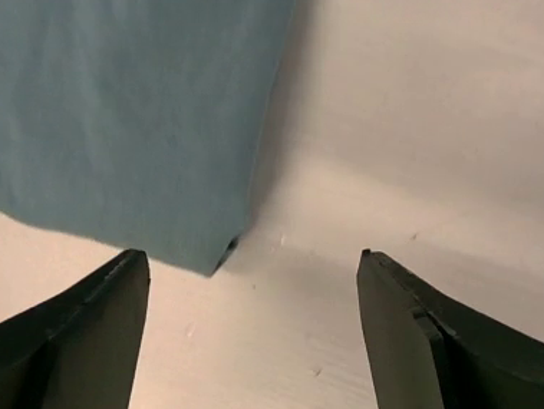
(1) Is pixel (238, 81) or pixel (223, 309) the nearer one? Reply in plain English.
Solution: Pixel (238, 81) is nearer the lens.
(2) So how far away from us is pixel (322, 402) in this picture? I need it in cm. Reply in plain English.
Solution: Roughly 23.2 centimetres from the viewpoint.
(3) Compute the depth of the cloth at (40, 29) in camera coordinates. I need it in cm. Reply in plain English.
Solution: The camera is 20.1 centimetres from the cloth at (40, 29).
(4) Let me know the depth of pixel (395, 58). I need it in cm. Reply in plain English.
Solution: Approximately 18.2 centimetres.
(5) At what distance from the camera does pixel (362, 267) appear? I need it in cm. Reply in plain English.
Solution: The camera is 14.9 centimetres from pixel (362, 267).
